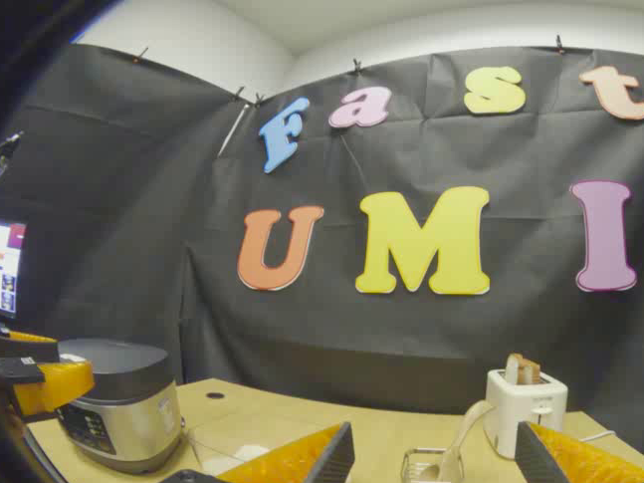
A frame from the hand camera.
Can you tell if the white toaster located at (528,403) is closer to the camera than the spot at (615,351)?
Yes.
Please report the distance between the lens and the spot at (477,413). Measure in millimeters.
323 millimeters.
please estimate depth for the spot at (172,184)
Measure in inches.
50.8 inches.
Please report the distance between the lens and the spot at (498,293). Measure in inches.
26.0 inches.
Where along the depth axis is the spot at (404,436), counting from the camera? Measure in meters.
0.532 meters.
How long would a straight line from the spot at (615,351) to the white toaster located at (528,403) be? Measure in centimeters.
34.6 centimeters.
